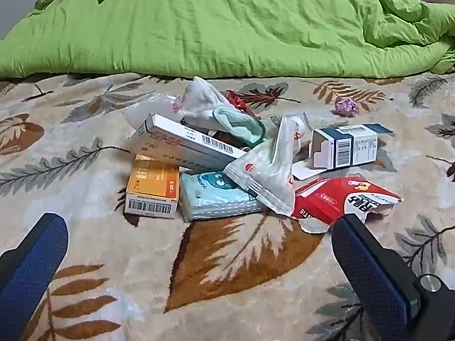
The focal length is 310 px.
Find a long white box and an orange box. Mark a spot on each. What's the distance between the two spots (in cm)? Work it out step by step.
Long white box: pixel (192, 138), depth ≈ 27.3 cm
Orange box: pixel (151, 189), depth ≈ 27.1 cm
Gap across the image ≈ 5.8 cm
Depth gap = 27.3 - 27.1 = 0.2 cm
Total distance = sqrt(gap across the image^2 + depth gap^2) = sqrt(5.8^2 + 0.2^2) = 5.8 cm
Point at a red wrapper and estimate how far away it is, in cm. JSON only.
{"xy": [342, 201], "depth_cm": 24.1}
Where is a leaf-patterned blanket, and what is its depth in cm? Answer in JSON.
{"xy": [228, 275], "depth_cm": 21.2}
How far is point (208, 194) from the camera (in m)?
0.271
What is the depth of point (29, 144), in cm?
39.8
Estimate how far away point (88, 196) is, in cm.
29.3
